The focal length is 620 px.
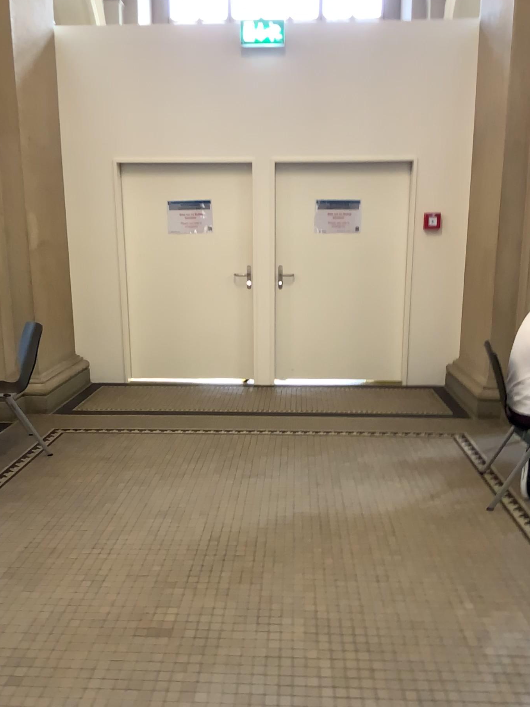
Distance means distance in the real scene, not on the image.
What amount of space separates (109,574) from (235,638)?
0.68 metres

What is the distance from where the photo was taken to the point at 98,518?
3099mm

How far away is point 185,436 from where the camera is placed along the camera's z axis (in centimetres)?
435

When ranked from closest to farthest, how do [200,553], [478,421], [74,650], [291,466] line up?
[74,650]
[200,553]
[291,466]
[478,421]

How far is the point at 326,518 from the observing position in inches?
121

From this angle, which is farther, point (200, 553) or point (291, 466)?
point (291, 466)

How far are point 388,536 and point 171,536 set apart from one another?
1.02 m

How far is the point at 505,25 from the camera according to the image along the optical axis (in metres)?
4.37

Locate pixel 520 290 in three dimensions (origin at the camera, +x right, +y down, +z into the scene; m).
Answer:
(1.87, -0.46, 4.53)

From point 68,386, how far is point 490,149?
3757 mm

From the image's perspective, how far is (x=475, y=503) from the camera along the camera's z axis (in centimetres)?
322

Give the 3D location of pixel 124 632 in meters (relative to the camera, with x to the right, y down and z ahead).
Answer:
(-0.50, 1.00, 2.22)

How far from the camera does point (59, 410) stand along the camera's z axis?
16.2 ft

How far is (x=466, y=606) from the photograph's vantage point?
7.75ft

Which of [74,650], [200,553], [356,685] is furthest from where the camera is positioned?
[200,553]

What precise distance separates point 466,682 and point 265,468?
6.36 feet

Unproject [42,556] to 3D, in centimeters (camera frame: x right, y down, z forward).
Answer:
(-98, 89, 274)

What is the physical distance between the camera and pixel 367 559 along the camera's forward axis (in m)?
2.70

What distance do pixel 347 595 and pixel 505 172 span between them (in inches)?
133

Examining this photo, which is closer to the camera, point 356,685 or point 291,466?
point 356,685

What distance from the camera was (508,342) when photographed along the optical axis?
15.4 ft

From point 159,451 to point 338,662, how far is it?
2.24 meters
